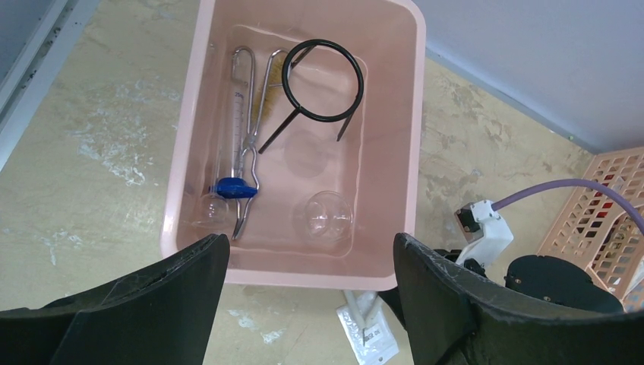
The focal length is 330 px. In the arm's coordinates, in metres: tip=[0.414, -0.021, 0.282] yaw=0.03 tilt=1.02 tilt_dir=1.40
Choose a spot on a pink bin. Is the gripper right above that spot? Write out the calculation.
Pink bin: pixel (363, 166)
Spot straight below the gripper: (249, 238)
Offset right in the picture ≈ 0.133 m
Offset up in the picture ≈ 0.090 m
Picture right, in the arm's axes = (cos(yaw), sin(yaw)) = (cos(0.03), sin(0.03)) = (1.000, 0.030)
Picture up, in the arm's axes = (-sin(yaw), cos(yaw)) = (-0.030, 1.000)
Move = offset right * picture right + offset up * picture up = 0.133 * (1.000, 0.030) + 0.090 * (-0.030, 1.000) = (0.130, 0.094) m
New position = tip + move = (0.414, -0.021) + (0.130, 0.094) = (0.544, 0.073) m
Distance to move = sqrt(0.130^2 + 0.094^2) = 0.160 m
Lined up (within 0.02 m)? 0.160 >= 0.02, so no
